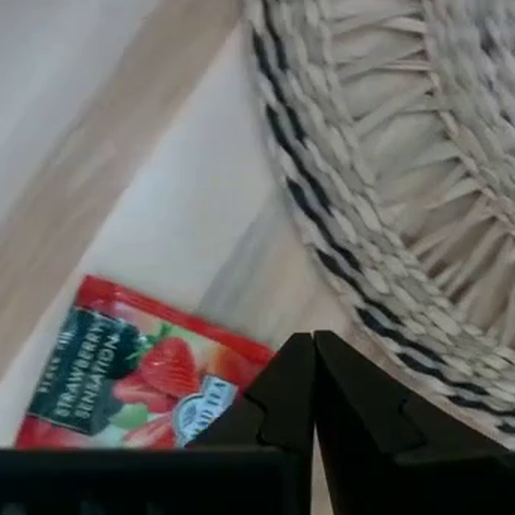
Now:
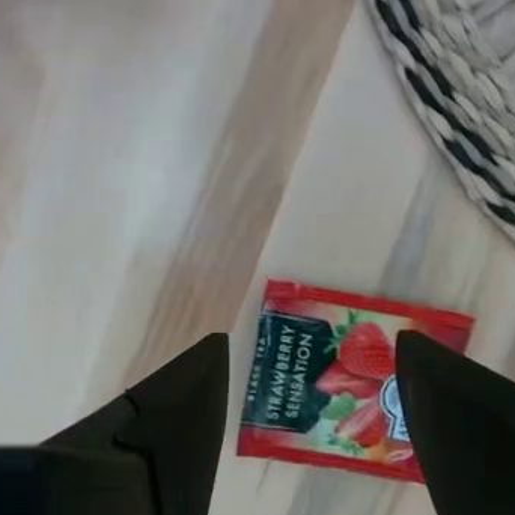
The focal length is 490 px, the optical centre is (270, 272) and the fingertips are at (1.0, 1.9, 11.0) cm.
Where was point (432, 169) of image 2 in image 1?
[273, 205]
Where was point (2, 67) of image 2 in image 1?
out of view
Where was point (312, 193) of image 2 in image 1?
[152, 201]
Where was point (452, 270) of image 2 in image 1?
[273, 305]
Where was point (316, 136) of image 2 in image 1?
[168, 147]
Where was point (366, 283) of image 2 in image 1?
[187, 301]
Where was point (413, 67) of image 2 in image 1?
[273, 104]
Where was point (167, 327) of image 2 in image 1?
out of view
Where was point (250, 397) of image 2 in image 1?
[42, 388]
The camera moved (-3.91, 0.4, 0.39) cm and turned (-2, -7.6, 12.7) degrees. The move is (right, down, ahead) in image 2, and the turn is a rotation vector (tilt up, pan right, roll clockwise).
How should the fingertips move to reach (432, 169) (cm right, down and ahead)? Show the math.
Same point in image 1: (273, 205)
Lens distortion: small
With the camera's turn undone = (273, 205) rotated by (2, 7.6, -12.7) degrees = (321, 181)
Disparity in x = 321 - 432 = -111 px
Pixels from centre = 321 - 270 = 51 px
Depth = (focal length * move right - pixels from centre * move ahead) / disparity = (490 * (-3.91) - 51 * 0.39) / (-111) = (-1915.9 - 19.89) / (-111) = -1935.79 / (-111) = 17.4 cm
Right of the camera = (x - centre x) * depth / focal length = (432 - 270) * 17.4 / 490 = 5.8 cm
Down from the camera = (y - centre y) * depth / focal length = (169 - 272) * 17.4 / 490 = -3.7 cm
Offset = (right, down, depth) - fingertips = (5.8, -3.7, 17.4) - (1.0, 1.9, 11.0) = (4.8, -5.6, 6.4) cm
Between the fingers? no
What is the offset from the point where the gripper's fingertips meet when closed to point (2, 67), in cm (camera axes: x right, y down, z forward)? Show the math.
Same point in image 1: out of view, so can't triangulate
Estimated depth: about 17.1 cm
Right of the camera: about -9.5 cm
Down from the camera: about -7.3 cm
Offset = (right, down, depth) - fingertips = (-9.5, -7.3, 17.1) - (1.0, 1.9, 11.0) = (-10.5, -9.2, 6.1) cm
Between the fingers? no
